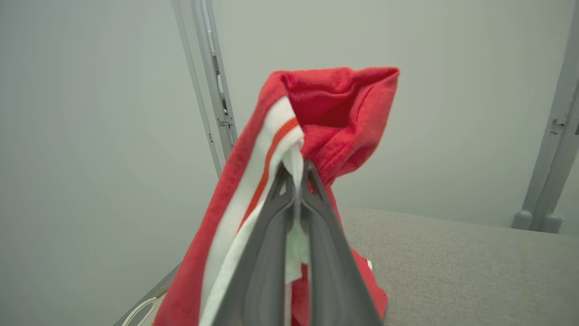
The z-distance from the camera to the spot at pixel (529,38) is 45.2 centimetres.
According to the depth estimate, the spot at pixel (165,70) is 65.8 centimetres from the camera.
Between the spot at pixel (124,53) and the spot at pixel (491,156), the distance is 99.6 centimetres.
